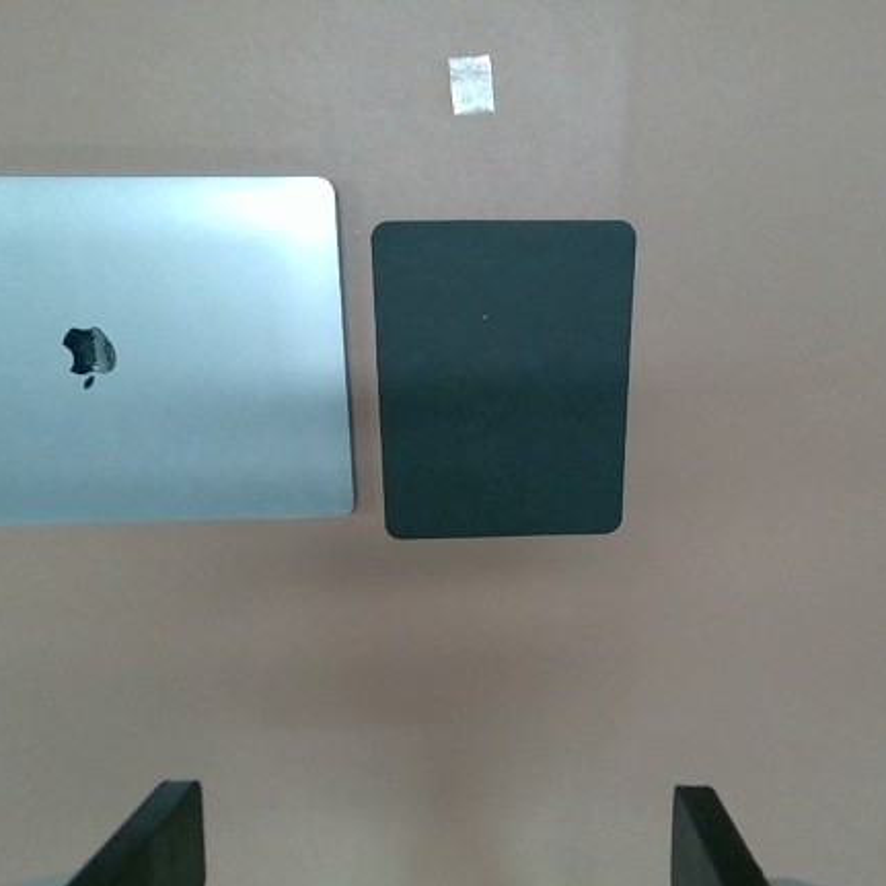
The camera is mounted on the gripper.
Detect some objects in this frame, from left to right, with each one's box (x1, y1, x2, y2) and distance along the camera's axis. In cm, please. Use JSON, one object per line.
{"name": "black mouse pad", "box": [372, 222, 635, 539], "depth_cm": 51.1}
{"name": "white tape piece", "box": [448, 56, 495, 115], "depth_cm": 45.9}

